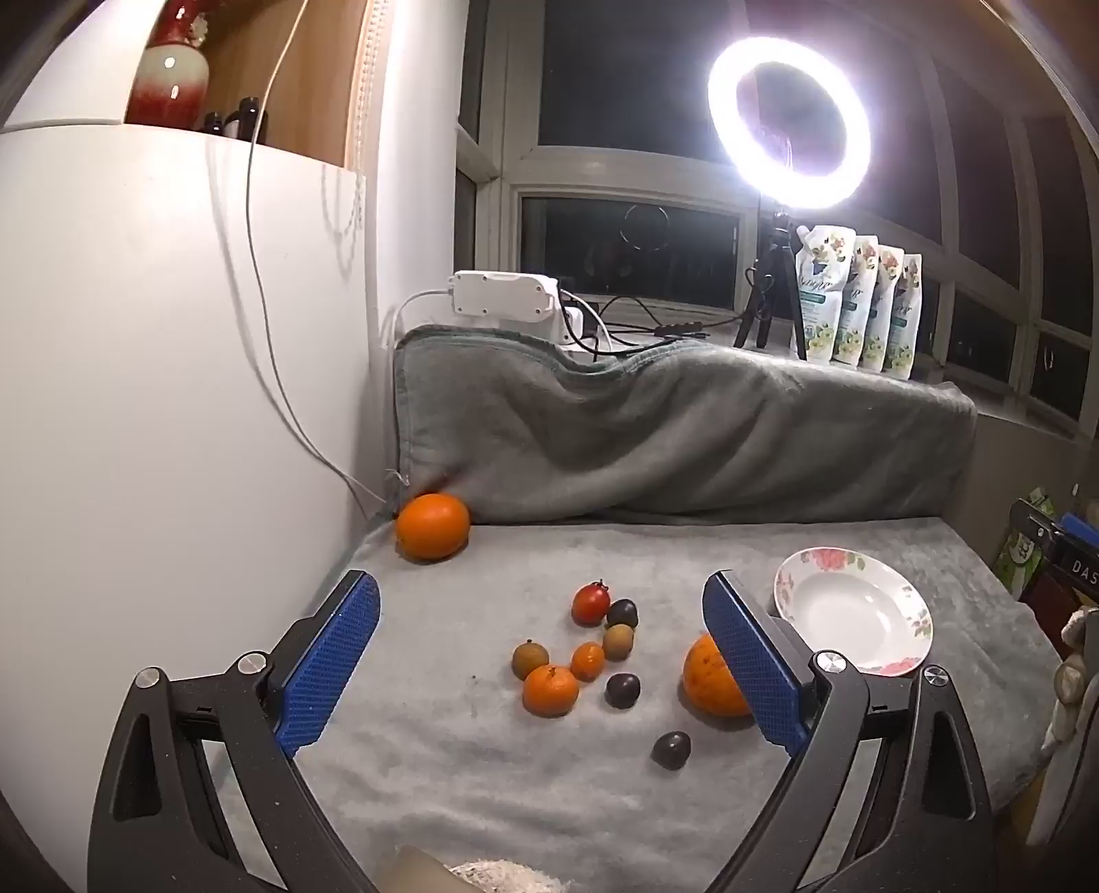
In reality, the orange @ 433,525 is 7.4 centimetres wide.
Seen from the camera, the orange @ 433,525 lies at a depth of 38.9 centimetres.
